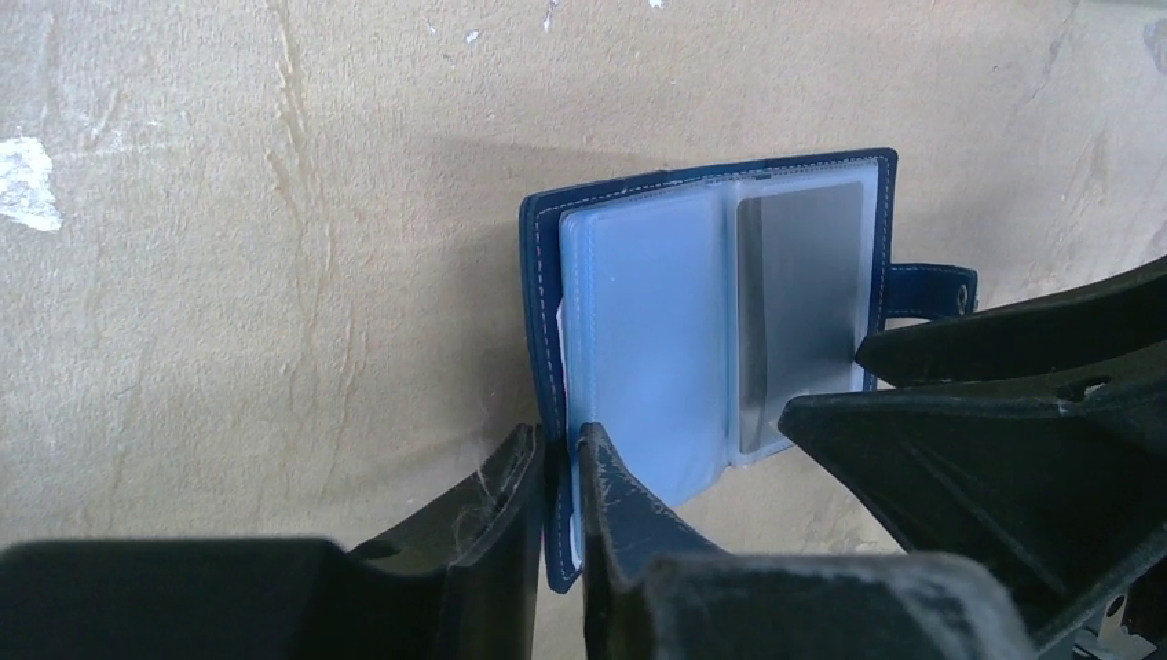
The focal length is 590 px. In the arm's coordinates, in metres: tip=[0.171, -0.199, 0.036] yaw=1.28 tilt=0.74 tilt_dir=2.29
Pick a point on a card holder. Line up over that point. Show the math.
Card holder: at (706, 271)
Where the gripper would land: (524, 403)
Gap right in the picture ≈ 0.049 m
Gap up in the picture ≈ 0.038 m
Picture right, in the arm's axes = (cos(yaw), sin(yaw)) = (cos(1.28), sin(1.28)) = (0.287, 0.958)
Picture up, in the arm's axes = (-sin(yaw), cos(yaw)) = (-0.958, 0.287)
Move = gap right × picture right + gap up × picture up = 0.049 × (0.287, 0.958) + 0.038 × (-0.958, 0.287) = (-0.022, 0.058) m
New position = tip + move = (0.171, -0.199) + (-0.022, 0.058) = (0.149, -0.141) m
Length of the move = √((-0.022)² + 0.058²) = 0.062 m
Lined up before moving (within 0.02 m)? 0.062 ≥ 0.02, so no
